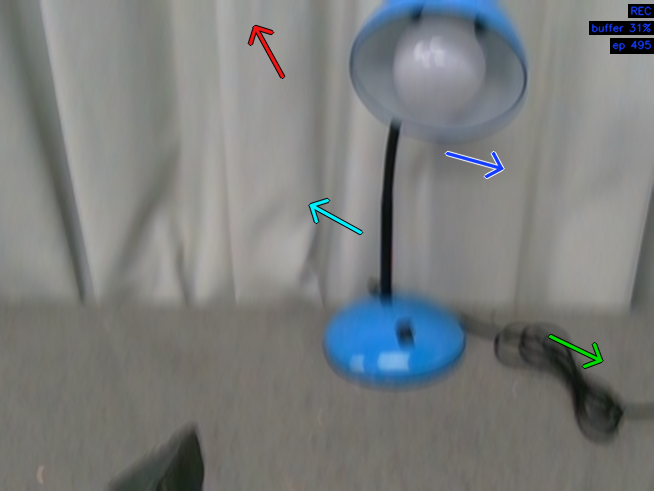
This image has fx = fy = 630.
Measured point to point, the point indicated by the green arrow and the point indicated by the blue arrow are 21.0 cm apart.
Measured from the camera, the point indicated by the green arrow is 57.0 cm away.
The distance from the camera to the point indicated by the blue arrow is 61.6 cm.
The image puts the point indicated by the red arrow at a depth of 56.1 cm.
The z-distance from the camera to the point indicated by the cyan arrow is 64.6 cm.
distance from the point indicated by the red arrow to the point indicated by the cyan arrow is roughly 17.2 cm
